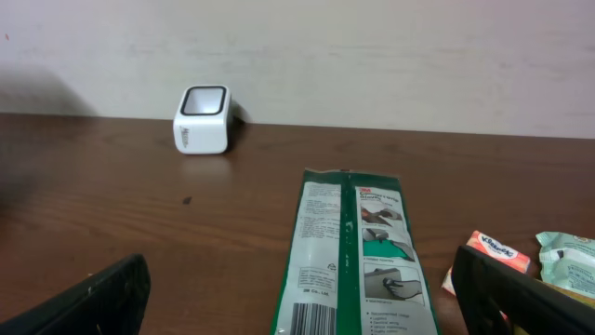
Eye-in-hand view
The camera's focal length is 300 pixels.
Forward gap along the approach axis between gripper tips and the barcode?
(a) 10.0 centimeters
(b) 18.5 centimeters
a
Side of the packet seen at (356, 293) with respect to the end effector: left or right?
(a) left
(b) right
b
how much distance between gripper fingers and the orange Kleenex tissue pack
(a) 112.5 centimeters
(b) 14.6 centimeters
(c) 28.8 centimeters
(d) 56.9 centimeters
c
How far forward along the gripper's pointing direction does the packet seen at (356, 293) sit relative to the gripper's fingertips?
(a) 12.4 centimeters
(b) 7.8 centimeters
a
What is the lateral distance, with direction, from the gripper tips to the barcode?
right 1.6 centimeters
